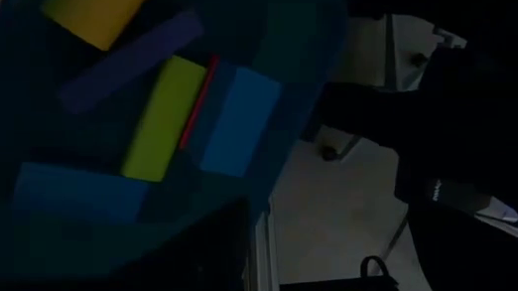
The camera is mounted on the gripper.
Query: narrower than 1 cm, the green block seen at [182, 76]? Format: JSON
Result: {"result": false}
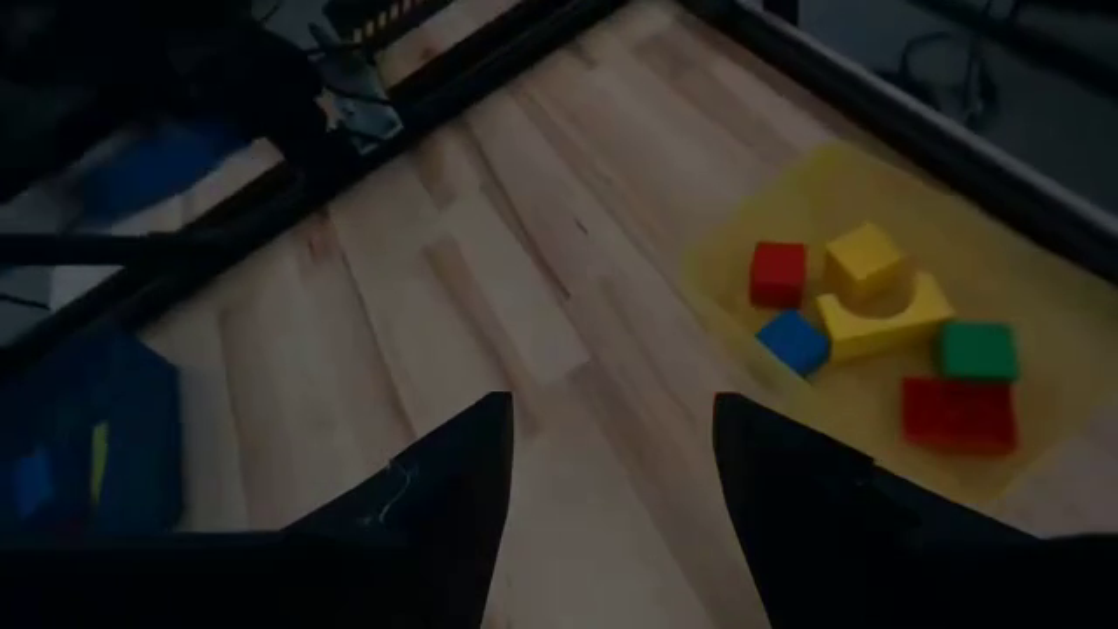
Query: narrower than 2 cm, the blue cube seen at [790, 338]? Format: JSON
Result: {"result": false}
